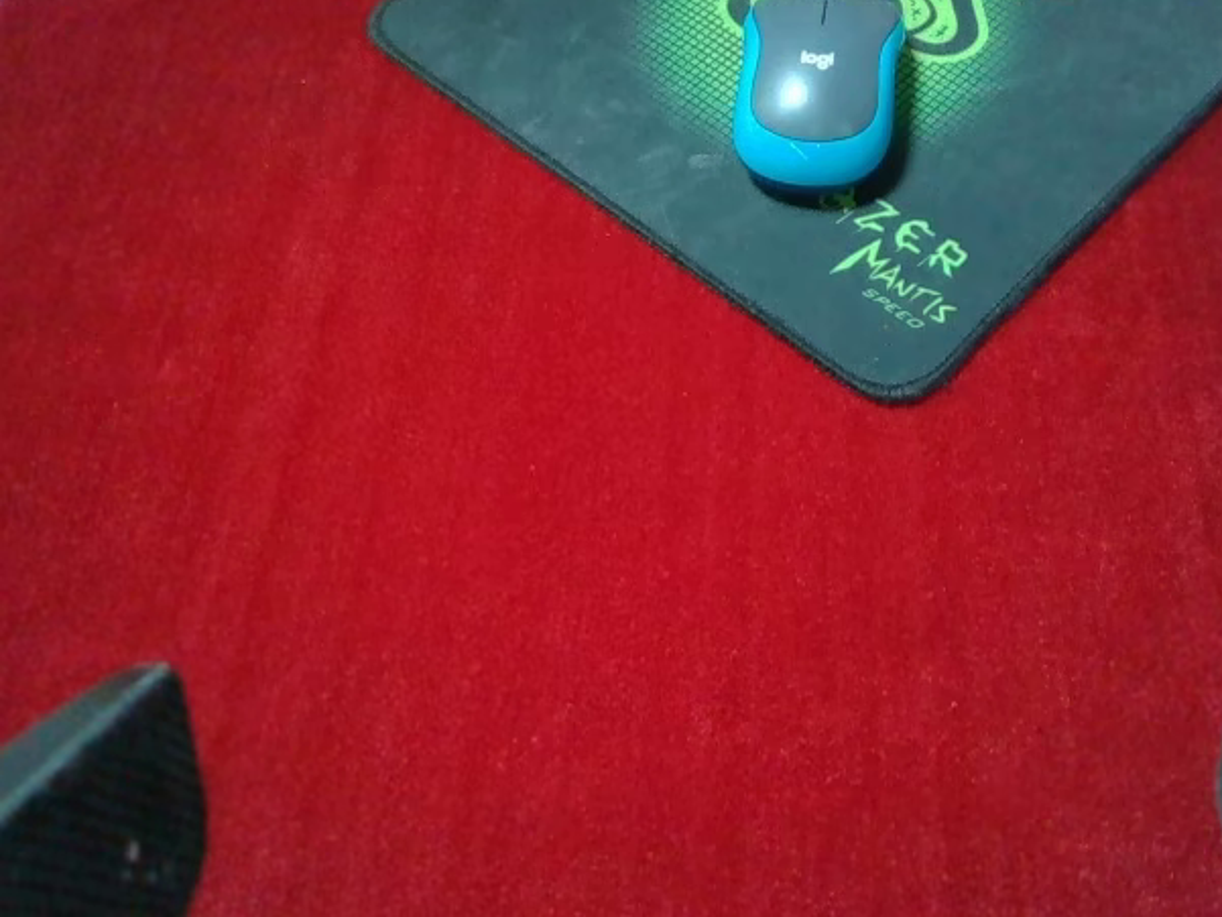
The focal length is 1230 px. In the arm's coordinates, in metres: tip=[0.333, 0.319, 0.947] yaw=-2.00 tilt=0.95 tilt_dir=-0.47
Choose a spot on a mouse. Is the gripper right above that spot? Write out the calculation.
Mouse: at (820, 43)
Going straight down, the gripper lands: below the image
Error right in the image ≈ 0.062 m
Error up in the image ≈ 0.295 m
Image right, in the arm's axes = (cos(yaw), sin(yaw)) = (cos(-2.00), sin(-2.00)) = (-0.416, -0.909)
Image up, in the arm's axes = (-sin(yaw), cos(yaw)) = (0.909, -0.416)
Move = error right × image right + error up × image up = 0.062 × (-0.416, -0.909) + 0.295 × (0.909, -0.416) = (0.242, -0.179) m
New position = tip + move = (0.333, 0.319) + (0.242, -0.179) = (0.575, 0.140) m
Distance to move = √(0.242² + (-0.179)²) = 0.301 m
Lined up (within 0.02 m)? 0.301 ≥ 0.02, so no
